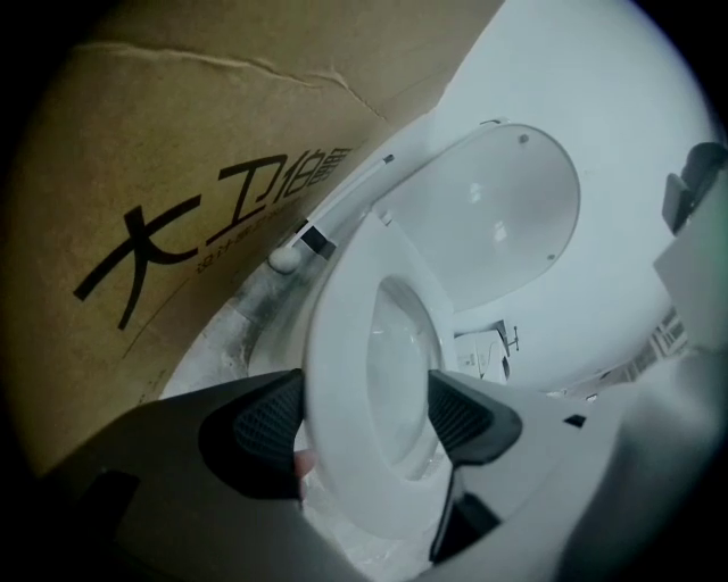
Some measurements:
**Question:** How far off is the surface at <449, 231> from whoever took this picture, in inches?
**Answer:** 12.3in

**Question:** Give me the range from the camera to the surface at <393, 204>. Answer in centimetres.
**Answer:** 29.6cm

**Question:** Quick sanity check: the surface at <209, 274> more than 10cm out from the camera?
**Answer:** Yes

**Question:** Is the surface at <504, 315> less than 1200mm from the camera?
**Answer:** Yes

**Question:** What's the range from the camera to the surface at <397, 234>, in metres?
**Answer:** 0.316m

